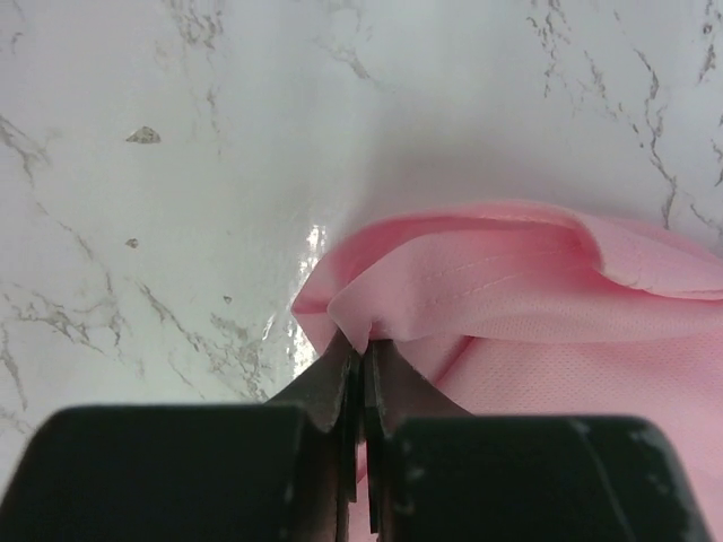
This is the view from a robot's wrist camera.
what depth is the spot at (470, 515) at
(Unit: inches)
That's 1.1 in.
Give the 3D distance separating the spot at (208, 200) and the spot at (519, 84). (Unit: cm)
About 10.9 cm.
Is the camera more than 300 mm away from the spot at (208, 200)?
No.
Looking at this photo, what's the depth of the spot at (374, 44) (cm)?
It's 13.7 cm away.
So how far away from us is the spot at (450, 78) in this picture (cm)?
Somewhere near 13.8 cm.
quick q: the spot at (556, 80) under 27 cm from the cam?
Yes.
